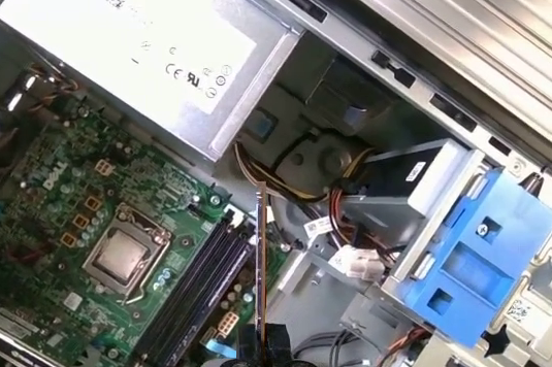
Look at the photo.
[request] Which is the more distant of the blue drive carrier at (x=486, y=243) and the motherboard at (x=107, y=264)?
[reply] The motherboard
